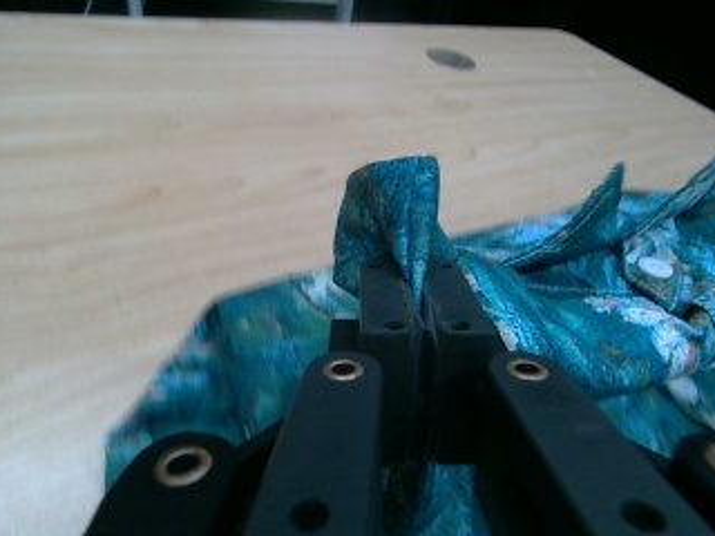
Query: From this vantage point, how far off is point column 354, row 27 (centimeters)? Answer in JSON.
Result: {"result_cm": 47.9}
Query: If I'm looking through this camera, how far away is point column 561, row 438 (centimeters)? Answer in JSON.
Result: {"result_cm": 5.7}
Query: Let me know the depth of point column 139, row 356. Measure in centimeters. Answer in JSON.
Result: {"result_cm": 17.6}
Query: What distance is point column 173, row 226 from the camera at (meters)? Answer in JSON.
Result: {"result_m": 0.228}
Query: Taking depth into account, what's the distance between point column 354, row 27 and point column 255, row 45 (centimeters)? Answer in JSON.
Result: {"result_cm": 12.5}
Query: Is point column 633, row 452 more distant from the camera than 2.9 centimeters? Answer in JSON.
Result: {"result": true}
